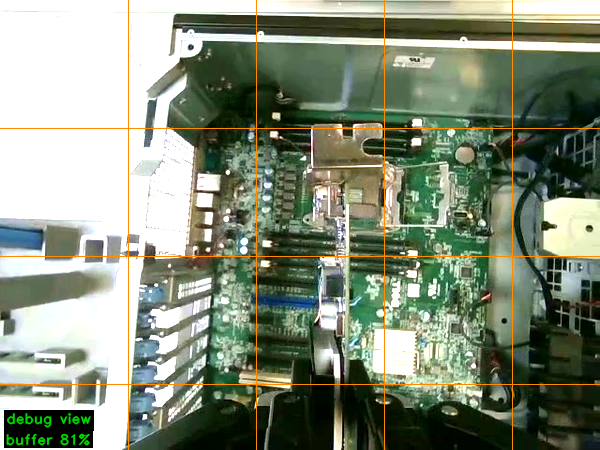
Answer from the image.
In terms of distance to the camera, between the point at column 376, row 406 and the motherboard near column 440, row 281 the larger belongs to the motherboard near column 440, row 281.
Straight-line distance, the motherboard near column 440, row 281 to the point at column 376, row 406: 30.7 cm.
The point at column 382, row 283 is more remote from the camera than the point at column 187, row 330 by 5.2 cm.
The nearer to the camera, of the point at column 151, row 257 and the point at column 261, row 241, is the point at column 151, row 257.
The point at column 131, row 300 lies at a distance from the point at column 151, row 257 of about 3.3 cm.
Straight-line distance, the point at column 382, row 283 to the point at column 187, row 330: 19.7 cm.
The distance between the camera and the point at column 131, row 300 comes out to 24.9 cm.
